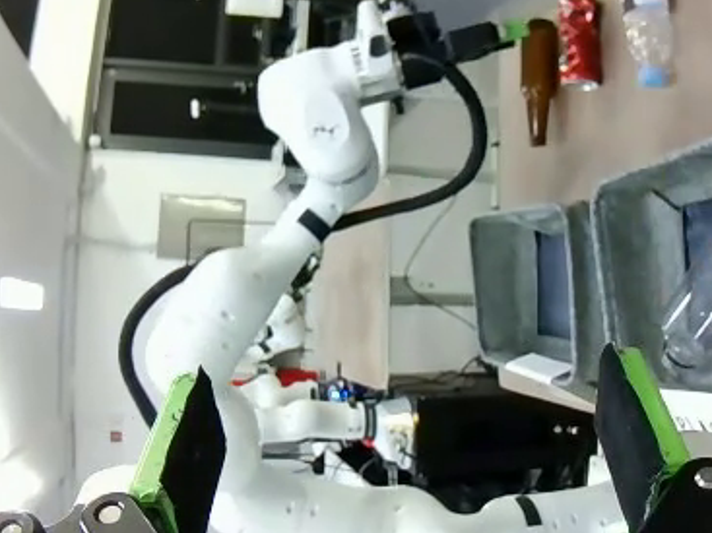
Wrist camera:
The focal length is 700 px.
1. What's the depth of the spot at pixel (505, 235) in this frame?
104.7 centimeters
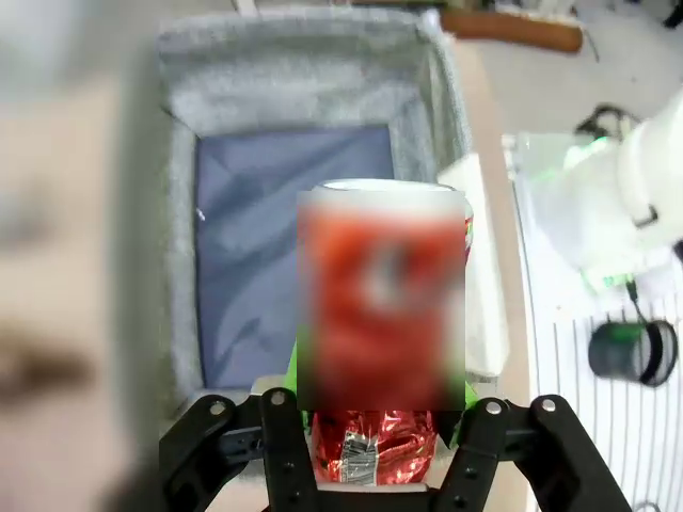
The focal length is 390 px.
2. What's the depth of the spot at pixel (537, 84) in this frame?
119.9 centimeters
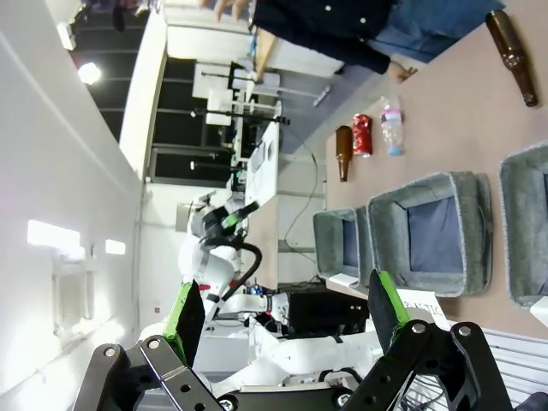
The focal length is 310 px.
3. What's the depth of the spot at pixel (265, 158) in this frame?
220.1 centimeters
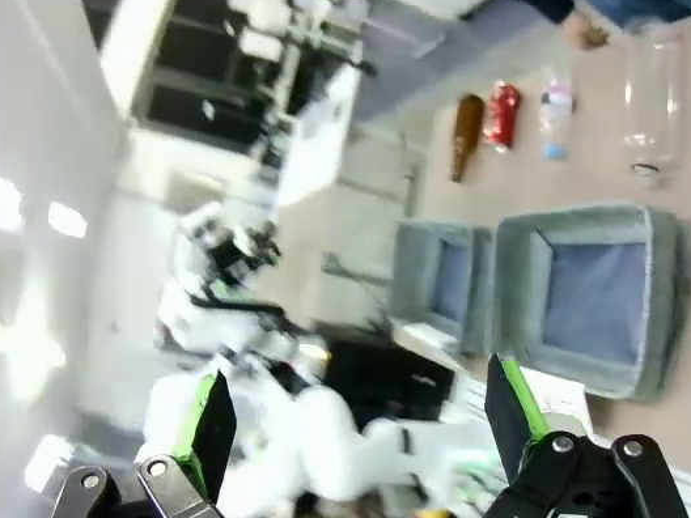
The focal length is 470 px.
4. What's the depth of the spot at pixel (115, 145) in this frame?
470.1 centimeters
